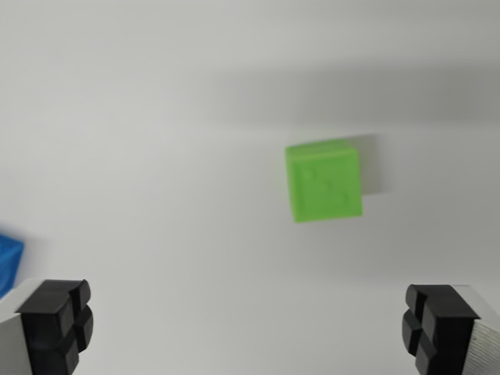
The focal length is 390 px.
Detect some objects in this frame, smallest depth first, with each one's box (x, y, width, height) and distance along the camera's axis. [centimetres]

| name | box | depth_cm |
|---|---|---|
| green cube | [286, 140, 76, 82] | 31.0 |
| blue cube | [0, 235, 24, 63] | 36.9 |

